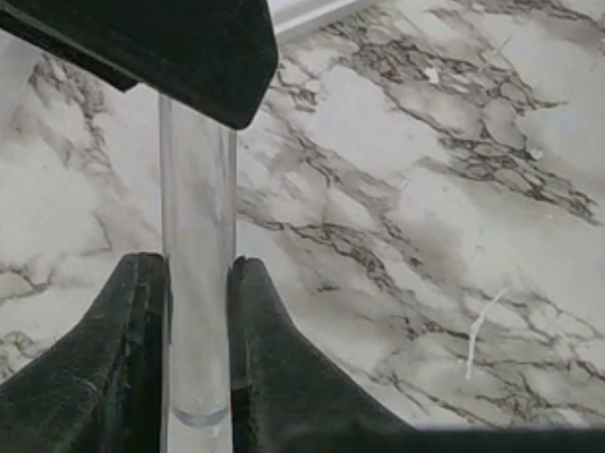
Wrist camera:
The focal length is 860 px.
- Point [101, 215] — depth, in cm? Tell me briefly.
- The depth at point [101, 215] is 32.9 cm.
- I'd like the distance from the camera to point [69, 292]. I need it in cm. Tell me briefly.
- Point [69, 292] appears at a camera distance of 31.4 cm.
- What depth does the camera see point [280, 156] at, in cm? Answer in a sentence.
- The estimated depth of point [280, 156] from the camera is 34.9 cm.
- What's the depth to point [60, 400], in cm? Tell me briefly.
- Point [60, 400] appears at a camera distance of 8.4 cm.
